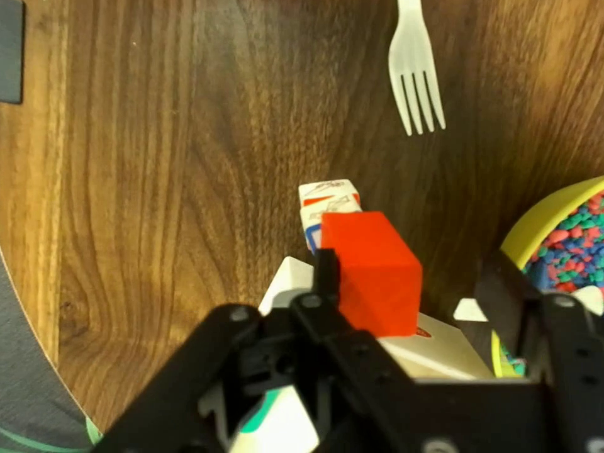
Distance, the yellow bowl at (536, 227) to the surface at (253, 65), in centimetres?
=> Looks like 16.8 cm.
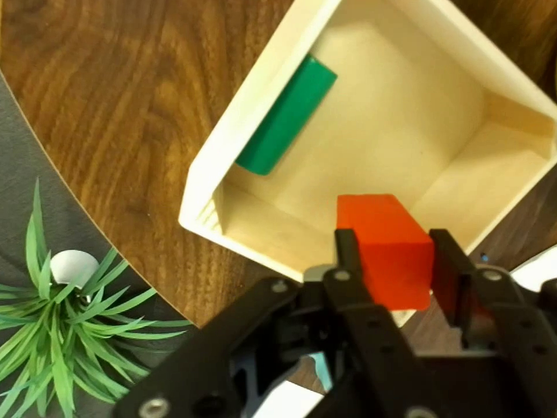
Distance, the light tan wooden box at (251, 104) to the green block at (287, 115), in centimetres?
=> Looks like 3.1 cm.
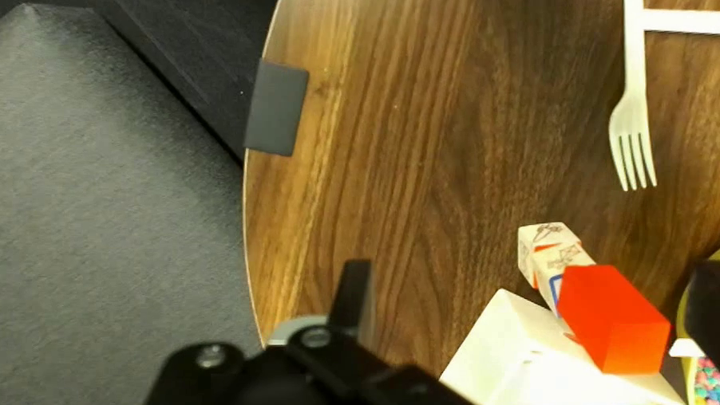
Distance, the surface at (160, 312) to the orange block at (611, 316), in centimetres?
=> Looks like 93.8 cm.
